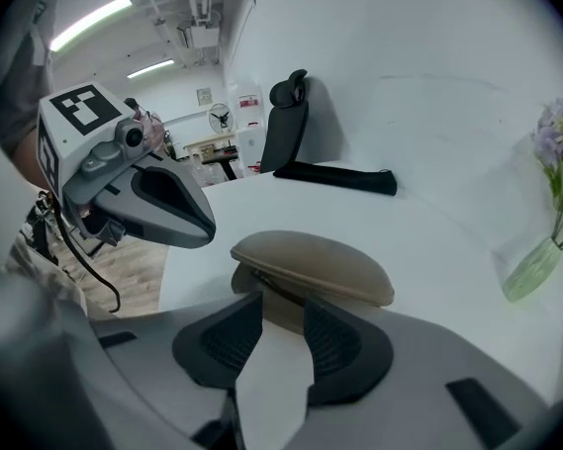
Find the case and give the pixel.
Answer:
(314, 264)

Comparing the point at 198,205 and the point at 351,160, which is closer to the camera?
the point at 198,205

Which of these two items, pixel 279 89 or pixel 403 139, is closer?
pixel 403 139

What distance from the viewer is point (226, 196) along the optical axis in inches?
15.33

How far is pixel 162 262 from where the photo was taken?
1.145 m

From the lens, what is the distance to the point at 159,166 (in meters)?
0.125

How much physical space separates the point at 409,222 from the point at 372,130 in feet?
1.082

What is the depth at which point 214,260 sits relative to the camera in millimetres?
218

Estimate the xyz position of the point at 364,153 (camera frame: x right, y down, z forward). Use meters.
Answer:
(0.293, -0.252, 0.456)

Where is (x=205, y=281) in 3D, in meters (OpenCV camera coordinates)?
(-0.106, 0.079, 0.189)

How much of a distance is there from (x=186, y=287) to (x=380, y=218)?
365 mm

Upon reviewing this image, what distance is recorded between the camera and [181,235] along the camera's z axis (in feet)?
0.373

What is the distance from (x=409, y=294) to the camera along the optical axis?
0.499 ft

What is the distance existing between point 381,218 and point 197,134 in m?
5.525

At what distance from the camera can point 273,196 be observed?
1.211 feet

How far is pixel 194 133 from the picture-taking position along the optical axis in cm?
394.4

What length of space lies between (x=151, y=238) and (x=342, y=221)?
290mm

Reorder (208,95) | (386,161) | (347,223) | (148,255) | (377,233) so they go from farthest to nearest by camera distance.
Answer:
(208,95) > (148,255) > (386,161) > (347,223) > (377,233)
